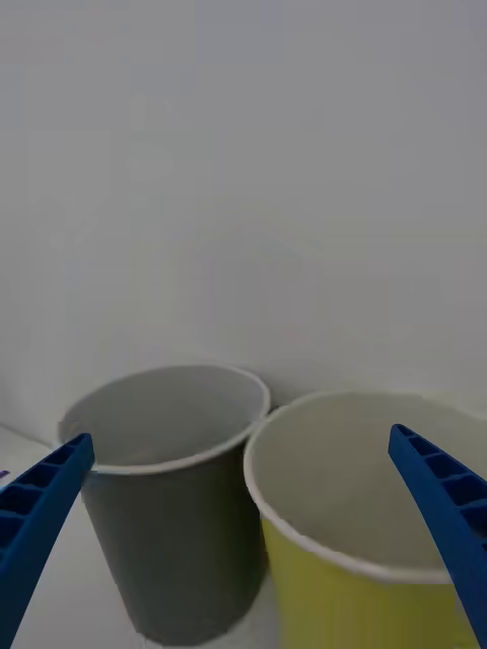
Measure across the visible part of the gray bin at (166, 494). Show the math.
Actual size ~ 28.1 cm
Edges: (148, 372), (241, 616)
Size in the image = sqrt((241 - 148)**2 + (616 - 372)**2) = 261 px
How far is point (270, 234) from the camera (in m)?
0.405
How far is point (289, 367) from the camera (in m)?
0.437
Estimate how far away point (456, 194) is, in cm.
31.5
